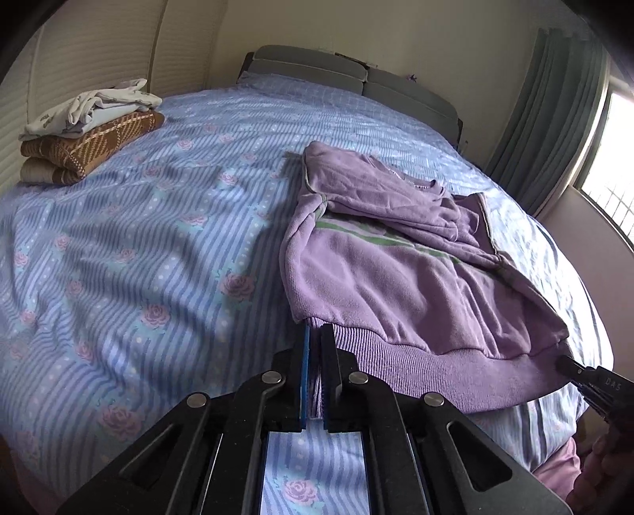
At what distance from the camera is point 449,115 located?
153.7 centimetres

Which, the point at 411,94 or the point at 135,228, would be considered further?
the point at 411,94

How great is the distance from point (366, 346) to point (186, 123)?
1.599ft

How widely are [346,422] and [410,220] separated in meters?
0.239

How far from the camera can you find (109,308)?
12.2cm

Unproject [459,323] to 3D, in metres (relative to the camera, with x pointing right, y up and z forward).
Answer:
(0.126, -0.047, 0.179)

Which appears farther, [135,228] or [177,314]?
[135,228]

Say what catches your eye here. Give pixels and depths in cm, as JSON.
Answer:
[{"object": "purple sweater", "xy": [396, 285], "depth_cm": 20.4}, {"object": "blue striped floral quilt", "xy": [138, 257], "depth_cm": 14.8}, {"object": "grey headboard", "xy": [349, 79], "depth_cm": 142.5}]

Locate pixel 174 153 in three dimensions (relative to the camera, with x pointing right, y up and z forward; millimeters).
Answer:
(-189, 156, 263)

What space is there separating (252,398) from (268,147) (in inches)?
13.64

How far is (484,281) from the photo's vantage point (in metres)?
0.248

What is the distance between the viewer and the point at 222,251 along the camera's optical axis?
6.64 inches

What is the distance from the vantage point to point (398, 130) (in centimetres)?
84.2

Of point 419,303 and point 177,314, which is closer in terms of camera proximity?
point 177,314

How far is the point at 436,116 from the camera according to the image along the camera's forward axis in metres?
1.521

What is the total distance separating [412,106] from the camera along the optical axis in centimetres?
148.6

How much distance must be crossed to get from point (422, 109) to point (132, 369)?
216.1 cm

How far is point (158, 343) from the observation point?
0.385ft
